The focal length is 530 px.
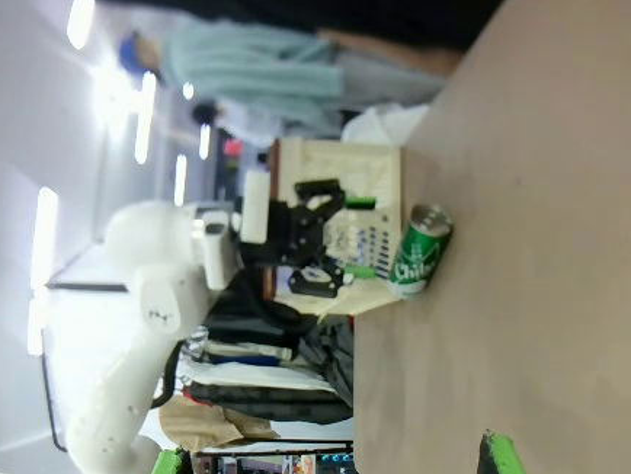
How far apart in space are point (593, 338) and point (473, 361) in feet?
0.720

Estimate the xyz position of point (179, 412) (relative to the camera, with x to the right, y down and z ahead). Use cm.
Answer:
(-55.7, 70.6, 202.7)

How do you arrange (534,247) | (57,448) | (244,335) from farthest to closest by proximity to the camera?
1. (57,448)
2. (244,335)
3. (534,247)

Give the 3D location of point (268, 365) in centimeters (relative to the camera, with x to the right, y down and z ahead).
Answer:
(-18.8, 50.7, 204.7)

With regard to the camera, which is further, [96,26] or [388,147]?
[96,26]

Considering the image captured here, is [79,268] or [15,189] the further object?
[15,189]

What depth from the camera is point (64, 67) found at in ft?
10.776

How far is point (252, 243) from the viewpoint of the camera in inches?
24.39

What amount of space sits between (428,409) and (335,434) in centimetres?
166.3

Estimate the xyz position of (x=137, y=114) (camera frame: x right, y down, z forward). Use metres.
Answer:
(-1.598, -1.129, 4.537)

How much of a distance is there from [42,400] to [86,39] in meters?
2.587

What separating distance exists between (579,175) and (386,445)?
25.41 inches

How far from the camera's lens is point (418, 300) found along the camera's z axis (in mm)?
748

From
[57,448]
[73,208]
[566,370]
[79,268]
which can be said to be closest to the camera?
[566,370]

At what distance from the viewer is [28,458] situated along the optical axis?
97.68 inches

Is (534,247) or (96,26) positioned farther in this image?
(96,26)

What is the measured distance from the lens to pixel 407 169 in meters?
0.829

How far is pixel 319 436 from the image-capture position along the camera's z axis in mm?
2188

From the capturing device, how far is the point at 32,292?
9.443 ft

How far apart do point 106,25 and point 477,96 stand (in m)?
4.155

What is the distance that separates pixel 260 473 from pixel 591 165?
3.927 m

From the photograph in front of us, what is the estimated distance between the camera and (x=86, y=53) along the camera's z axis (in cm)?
359.1

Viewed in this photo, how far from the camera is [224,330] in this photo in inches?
80.36
